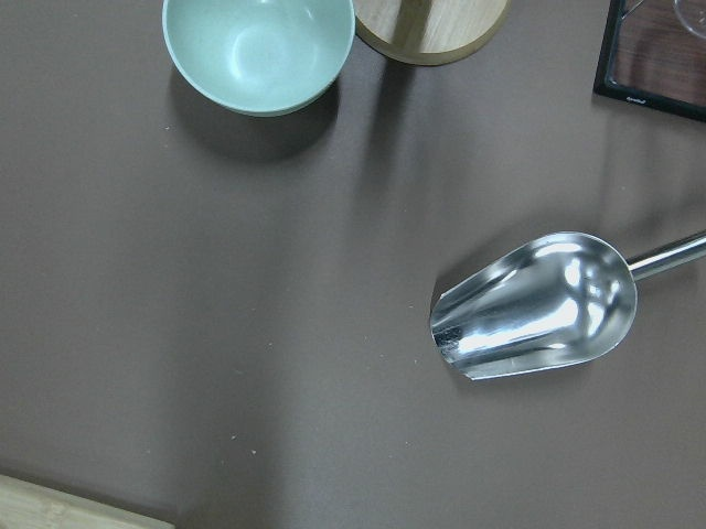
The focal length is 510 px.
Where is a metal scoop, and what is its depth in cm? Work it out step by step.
Pixel: (553, 305)
Edges: (560, 232), (581, 361)
Apparent size = sqrt((581 - 560)^2 + (361 - 232)^2) = 131 px
Actual size: about 9.9 cm
Distance from the camera = focal length * actual size / apparent size = 510 * 9.9 / 131 = 38.5 cm
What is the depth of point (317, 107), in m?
0.41
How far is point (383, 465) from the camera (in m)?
0.40
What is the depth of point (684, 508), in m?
0.41
